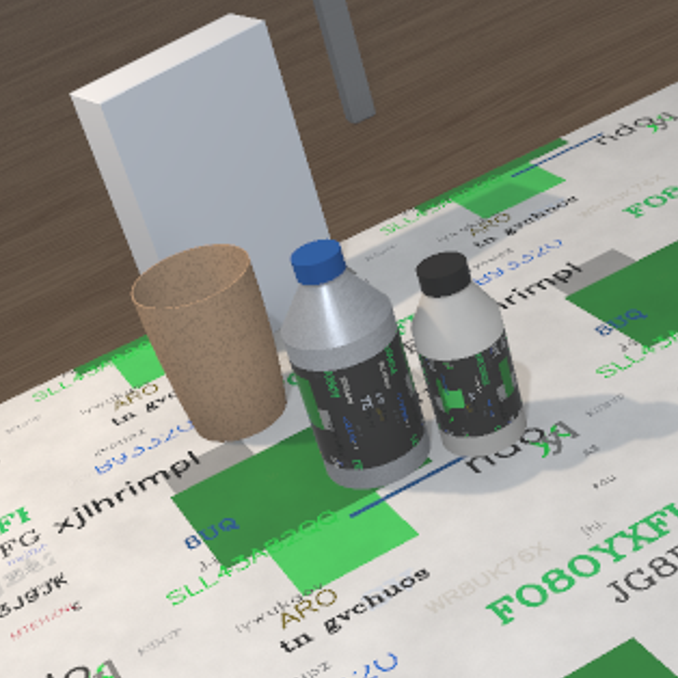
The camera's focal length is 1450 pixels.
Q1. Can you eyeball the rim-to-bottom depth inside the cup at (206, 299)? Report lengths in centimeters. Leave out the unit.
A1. 11

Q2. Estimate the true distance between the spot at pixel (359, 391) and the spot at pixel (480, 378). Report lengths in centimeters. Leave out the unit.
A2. 7

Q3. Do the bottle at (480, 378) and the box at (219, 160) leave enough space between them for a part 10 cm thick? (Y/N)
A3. Y

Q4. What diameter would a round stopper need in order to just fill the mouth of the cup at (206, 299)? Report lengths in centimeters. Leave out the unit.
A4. 8

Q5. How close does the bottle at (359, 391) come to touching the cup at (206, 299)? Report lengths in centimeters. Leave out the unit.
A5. 5

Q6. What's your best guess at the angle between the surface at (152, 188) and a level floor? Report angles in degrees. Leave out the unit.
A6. 90

